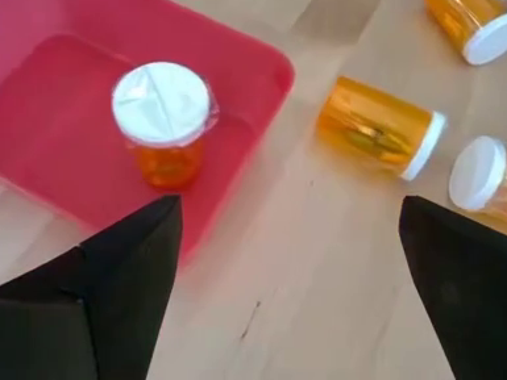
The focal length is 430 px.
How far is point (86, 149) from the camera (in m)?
0.26
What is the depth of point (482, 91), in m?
0.32
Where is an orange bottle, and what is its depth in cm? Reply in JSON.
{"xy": [482, 25], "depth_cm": 30.0}
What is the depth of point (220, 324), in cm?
22.3
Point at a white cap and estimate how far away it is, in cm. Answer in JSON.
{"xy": [161, 92], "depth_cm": 20.1}
